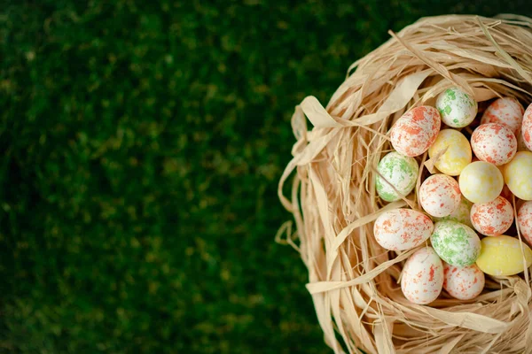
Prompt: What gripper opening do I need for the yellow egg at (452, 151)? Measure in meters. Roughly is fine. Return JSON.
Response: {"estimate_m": 0.02}

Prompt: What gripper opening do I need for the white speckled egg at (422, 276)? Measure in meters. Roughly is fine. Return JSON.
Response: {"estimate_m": 0.02}

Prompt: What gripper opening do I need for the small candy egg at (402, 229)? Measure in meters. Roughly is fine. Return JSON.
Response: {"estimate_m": 0.02}

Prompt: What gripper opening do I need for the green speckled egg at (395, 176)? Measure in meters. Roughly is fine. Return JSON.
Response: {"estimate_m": 0.02}

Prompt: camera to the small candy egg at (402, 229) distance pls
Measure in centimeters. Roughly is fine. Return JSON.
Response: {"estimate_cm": 34}

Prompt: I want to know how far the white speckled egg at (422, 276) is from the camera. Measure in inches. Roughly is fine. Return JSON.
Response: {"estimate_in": 14}

